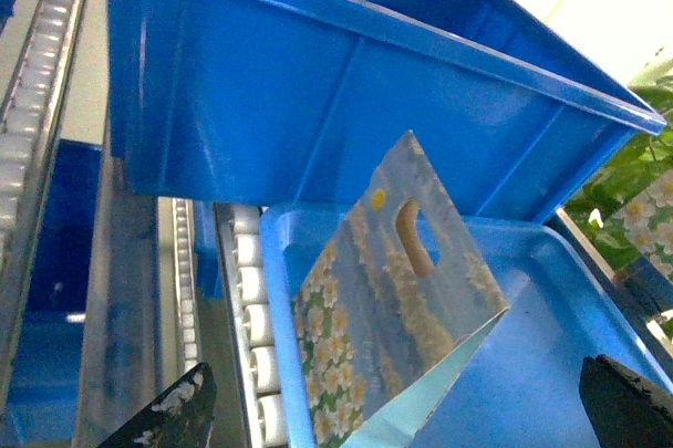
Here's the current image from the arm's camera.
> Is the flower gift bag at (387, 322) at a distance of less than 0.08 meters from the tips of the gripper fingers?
Nope
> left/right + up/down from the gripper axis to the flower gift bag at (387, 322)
Right: 0.003 meters, down: 0.065 meters
